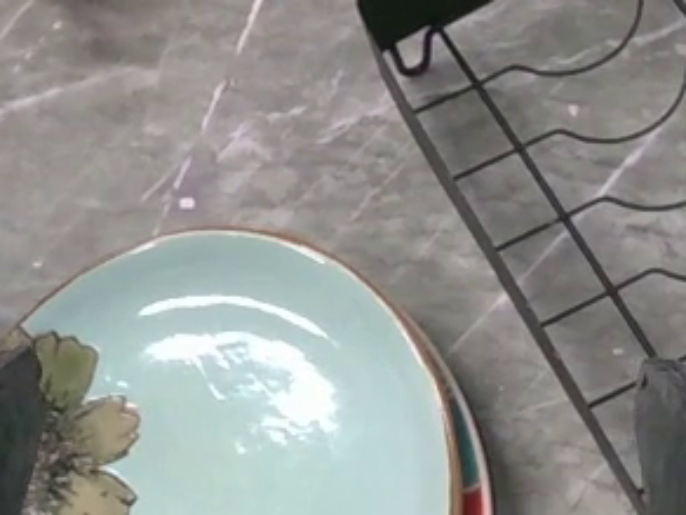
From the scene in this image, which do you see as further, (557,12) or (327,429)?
(557,12)

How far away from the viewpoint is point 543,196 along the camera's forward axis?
17.00 inches

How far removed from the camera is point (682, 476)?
12.4 cm

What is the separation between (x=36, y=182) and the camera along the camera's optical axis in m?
0.494

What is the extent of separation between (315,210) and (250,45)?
0.093 m

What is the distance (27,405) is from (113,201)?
0.343 m

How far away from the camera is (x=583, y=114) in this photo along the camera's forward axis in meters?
0.439

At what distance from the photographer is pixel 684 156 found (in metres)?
0.423

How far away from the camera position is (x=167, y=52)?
19.68 inches

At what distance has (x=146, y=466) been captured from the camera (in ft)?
1.298

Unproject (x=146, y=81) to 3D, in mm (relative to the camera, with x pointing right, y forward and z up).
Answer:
(-95, 498, 86)

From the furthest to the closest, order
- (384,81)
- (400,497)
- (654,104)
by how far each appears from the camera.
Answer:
(384,81) → (654,104) → (400,497)

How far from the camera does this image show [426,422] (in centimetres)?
36.2

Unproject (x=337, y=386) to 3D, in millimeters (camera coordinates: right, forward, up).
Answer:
(-2, 383, -48)

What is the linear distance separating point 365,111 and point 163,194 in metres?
0.101

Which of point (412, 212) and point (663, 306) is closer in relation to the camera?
point (663, 306)

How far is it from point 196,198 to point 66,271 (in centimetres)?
6.9

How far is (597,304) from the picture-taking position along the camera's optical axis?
413mm

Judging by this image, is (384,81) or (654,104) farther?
(384,81)

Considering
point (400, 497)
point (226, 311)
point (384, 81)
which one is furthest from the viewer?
point (384, 81)

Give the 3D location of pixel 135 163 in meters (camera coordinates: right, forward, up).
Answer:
(-0.098, 0.484, 0.045)

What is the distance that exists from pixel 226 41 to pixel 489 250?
180 mm

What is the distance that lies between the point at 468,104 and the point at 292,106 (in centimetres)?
8.2
